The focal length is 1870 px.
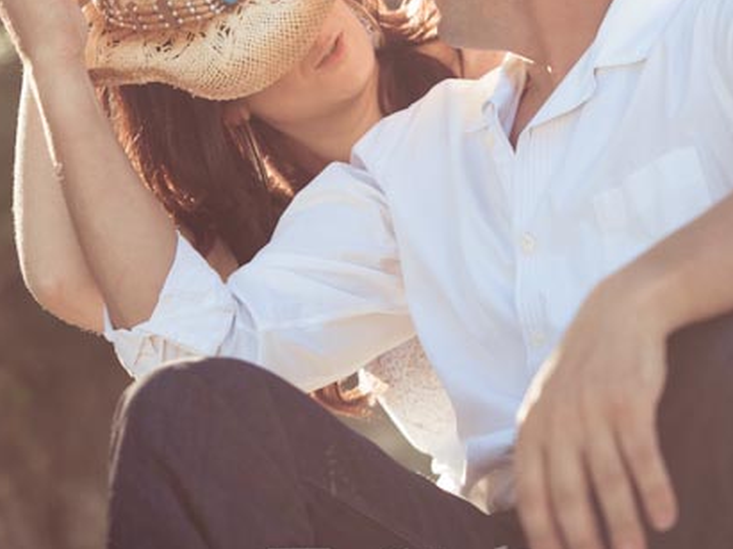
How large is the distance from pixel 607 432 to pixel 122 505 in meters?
0.61

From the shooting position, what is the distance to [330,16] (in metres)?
3.35

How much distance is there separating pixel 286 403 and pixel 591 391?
0.49 metres

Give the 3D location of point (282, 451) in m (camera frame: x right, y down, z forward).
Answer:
(-0.10, 0.21, 2.29)

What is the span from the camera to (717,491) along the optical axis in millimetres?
2104

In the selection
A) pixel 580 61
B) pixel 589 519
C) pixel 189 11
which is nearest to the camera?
pixel 589 519

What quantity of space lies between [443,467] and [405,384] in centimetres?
17

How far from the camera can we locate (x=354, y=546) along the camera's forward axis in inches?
94.8

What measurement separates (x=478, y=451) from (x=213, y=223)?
0.90m

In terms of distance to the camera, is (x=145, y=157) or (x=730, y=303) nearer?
(x=730, y=303)

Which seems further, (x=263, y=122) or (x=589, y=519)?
(x=263, y=122)

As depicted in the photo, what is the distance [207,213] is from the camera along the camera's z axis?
3491 millimetres

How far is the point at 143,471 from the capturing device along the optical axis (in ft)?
7.26

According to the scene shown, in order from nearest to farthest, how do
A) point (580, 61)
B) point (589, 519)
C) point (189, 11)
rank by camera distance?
1. point (589, 519)
2. point (580, 61)
3. point (189, 11)

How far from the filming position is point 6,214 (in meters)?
10.2

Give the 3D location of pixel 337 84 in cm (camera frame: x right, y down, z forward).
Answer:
(-5, -35, 339)

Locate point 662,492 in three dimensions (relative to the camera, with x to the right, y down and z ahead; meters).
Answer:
(0.31, 0.23, 1.94)

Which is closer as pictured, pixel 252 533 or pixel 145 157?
pixel 252 533

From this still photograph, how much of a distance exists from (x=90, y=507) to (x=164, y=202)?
10037 mm

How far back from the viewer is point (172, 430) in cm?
222

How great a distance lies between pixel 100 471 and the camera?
37.5ft

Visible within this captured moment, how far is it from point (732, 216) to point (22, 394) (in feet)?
31.0

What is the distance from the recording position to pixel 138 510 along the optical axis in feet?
7.23
